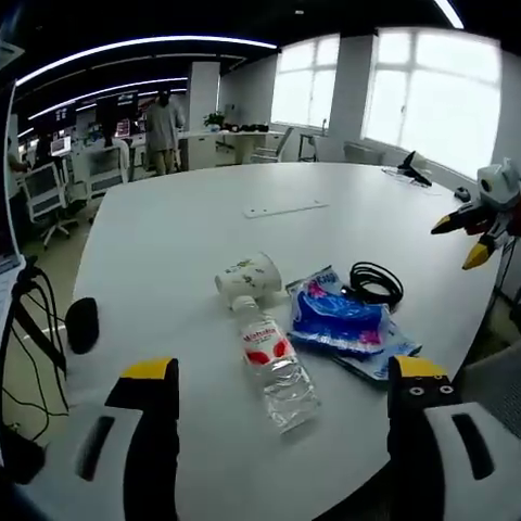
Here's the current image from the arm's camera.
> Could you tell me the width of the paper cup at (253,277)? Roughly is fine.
0.06 m.
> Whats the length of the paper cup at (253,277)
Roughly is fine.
0.09 m.
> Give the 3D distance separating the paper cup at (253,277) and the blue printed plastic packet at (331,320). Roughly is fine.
0.12 m.
